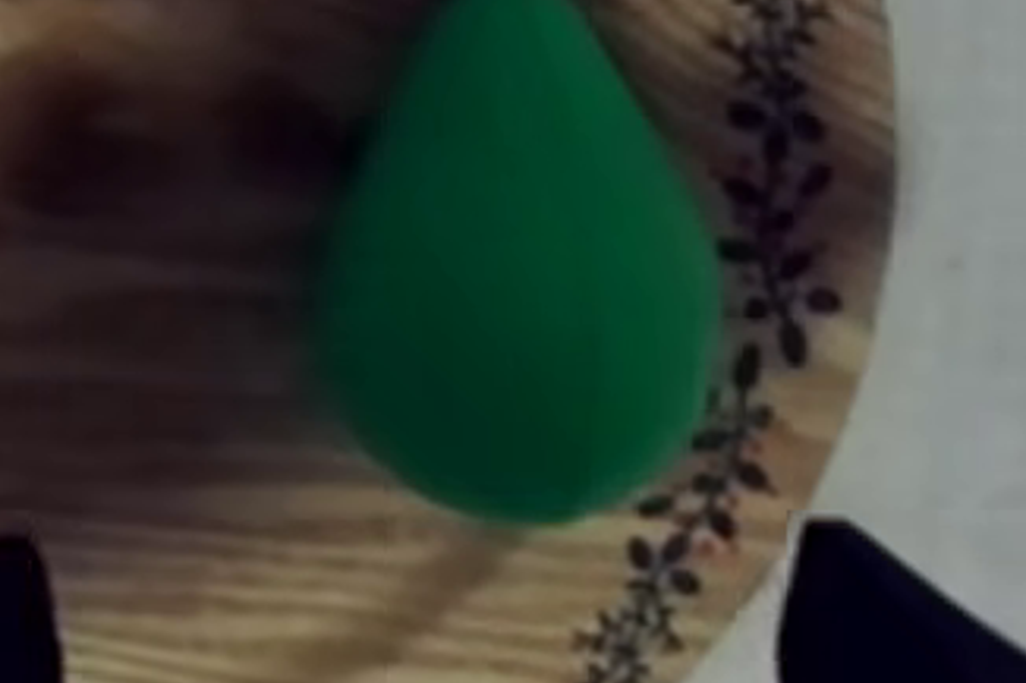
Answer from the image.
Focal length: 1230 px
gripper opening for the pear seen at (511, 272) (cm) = 5.8
